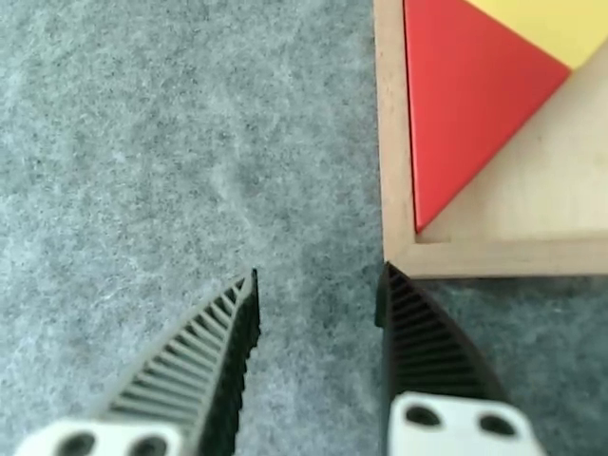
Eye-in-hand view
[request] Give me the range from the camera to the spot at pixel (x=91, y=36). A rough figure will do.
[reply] 184 millimetres.
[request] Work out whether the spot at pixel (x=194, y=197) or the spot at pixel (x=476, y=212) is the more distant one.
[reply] The spot at pixel (x=194, y=197).
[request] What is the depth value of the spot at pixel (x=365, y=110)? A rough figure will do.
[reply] 154 millimetres.
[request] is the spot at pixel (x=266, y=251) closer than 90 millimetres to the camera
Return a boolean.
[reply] False
